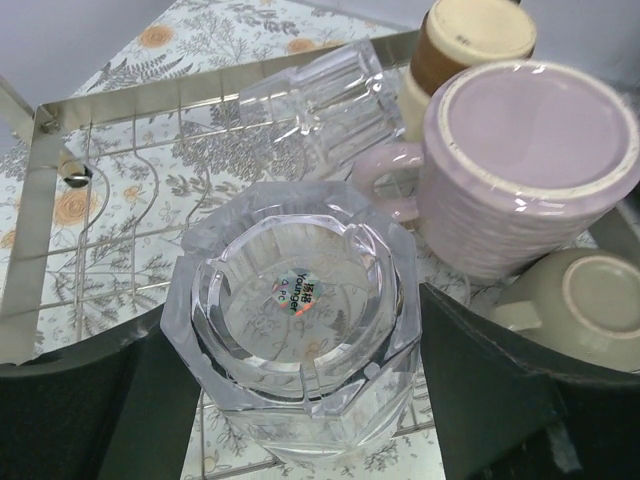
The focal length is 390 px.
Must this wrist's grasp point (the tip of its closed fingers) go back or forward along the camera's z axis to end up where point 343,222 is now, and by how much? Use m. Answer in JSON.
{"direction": "back", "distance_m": 0.043}

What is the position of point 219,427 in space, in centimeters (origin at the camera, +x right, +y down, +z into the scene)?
(-6.8, 12.0, 25.4)

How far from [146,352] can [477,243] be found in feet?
0.546

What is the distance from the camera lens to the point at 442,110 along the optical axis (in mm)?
192

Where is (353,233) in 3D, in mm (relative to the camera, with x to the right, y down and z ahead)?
(8, -3, 103)

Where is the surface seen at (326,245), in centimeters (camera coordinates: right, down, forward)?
(0.1, 0.0, 10.5)

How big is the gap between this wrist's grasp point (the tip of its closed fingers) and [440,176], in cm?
8.7

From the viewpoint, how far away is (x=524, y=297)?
190 mm

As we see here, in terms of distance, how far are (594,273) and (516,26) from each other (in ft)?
0.483

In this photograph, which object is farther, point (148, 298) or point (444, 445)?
point (148, 298)

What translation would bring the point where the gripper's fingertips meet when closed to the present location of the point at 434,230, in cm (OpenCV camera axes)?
(7.0, -2.7, 7.9)

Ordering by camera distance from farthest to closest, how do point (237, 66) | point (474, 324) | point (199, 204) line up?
1. point (237, 66)
2. point (199, 204)
3. point (474, 324)

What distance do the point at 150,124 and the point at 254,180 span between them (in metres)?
0.135

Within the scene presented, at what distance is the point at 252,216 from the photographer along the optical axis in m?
0.111

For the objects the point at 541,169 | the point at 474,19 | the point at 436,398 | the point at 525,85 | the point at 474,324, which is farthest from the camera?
the point at 474,19

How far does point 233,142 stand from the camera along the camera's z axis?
0.369 metres

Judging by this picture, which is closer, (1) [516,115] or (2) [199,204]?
(1) [516,115]

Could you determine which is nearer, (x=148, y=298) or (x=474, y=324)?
(x=474, y=324)

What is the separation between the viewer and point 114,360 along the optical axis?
8.1 cm

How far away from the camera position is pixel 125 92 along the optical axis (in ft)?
1.006

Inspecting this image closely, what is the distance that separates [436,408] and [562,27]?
0.423 metres

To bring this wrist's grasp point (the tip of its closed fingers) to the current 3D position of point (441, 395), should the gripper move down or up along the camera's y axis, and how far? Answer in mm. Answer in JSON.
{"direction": "down", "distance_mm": 28}

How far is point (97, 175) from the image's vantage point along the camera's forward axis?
360mm

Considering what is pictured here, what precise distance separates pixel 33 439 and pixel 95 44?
52.9 cm

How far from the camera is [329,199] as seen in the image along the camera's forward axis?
0.110 metres

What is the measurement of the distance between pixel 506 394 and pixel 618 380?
2.0cm

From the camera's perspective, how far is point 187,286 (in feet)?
0.342
